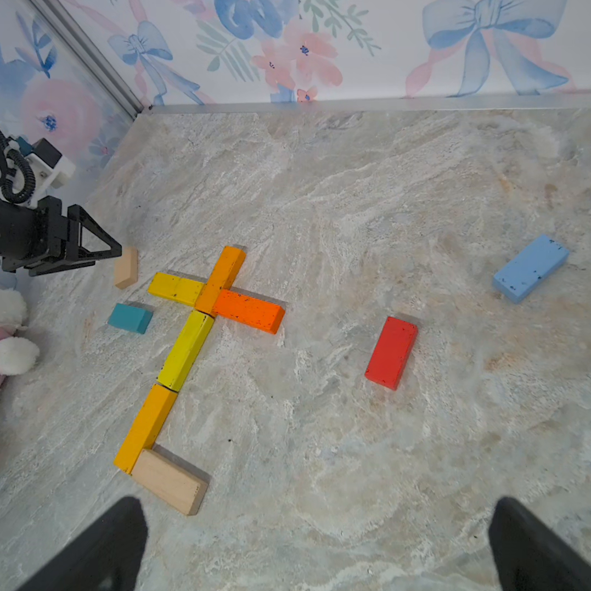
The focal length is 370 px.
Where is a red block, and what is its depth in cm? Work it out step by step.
Location: (393, 347)
Opposite edges: (380, 383), (403, 321)
Apparent size = √((403 - 380)² + (383 - 321)²) = 66 px
Real size ≈ 6.0 cm
Distance from the camera = focal length × real size / apparent size = 370 × 6.0 / 66 = 33.6 cm
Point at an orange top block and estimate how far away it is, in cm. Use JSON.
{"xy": [236, 306], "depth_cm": 43.3}
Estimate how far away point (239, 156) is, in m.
0.569
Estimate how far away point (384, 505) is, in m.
0.312
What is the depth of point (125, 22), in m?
0.608
